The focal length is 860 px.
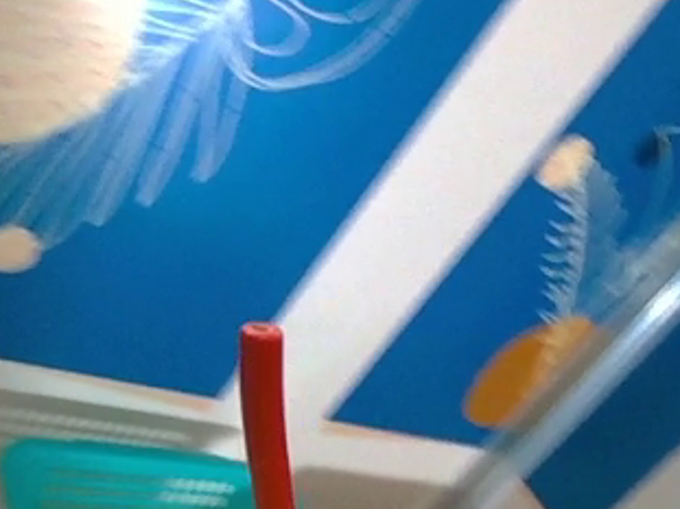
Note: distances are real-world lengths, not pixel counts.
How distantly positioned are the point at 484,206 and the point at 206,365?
0.259 metres

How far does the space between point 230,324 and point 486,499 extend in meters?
0.458

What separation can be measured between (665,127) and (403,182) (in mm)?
258

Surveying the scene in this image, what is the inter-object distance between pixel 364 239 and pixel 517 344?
265 millimetres

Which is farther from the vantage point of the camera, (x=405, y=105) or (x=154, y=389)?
(x=154, y=389)

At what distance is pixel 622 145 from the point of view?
2.457 ft

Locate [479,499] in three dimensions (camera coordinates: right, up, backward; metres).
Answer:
(0.160, -0.280, -0.972)

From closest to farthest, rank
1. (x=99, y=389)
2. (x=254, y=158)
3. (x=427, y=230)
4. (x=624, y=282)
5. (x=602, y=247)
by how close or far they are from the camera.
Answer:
(x=254, y=158) < (x=99, y=389) < (x=427, y=230) < (x=602, y=247) < (x=624, y=282)

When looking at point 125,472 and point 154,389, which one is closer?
point 125,472

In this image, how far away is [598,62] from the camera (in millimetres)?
677

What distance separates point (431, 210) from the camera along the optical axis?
2.263 ft

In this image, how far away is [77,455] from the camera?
0.581 metres

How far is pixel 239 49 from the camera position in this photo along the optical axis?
1.732ft

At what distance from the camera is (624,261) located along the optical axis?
2.818 ft

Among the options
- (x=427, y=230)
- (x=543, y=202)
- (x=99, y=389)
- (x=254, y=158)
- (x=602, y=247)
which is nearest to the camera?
(x=254, y=158)

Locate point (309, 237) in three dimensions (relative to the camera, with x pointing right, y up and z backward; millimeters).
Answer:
(-23, 12, -647)

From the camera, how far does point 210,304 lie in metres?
0.641

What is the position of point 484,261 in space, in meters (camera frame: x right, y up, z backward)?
(0.124, -0.007, -0.759)

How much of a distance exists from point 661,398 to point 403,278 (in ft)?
1.114

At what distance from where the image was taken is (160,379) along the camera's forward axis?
66.5cm

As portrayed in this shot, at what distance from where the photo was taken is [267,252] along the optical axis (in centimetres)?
63.8

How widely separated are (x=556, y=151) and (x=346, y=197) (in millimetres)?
190

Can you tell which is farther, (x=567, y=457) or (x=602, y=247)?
(x=567, y=457)
